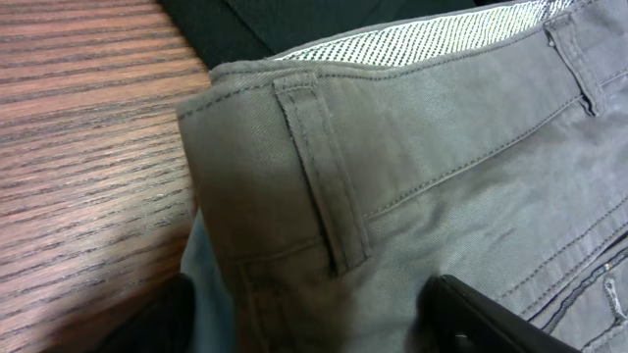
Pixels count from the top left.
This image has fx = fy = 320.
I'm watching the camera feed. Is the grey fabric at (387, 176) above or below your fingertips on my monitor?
above
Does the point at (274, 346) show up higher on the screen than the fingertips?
no
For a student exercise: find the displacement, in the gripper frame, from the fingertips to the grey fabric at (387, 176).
right 2.1 centimeters, up 3.4 centimeters and forward 0.8 centimeters
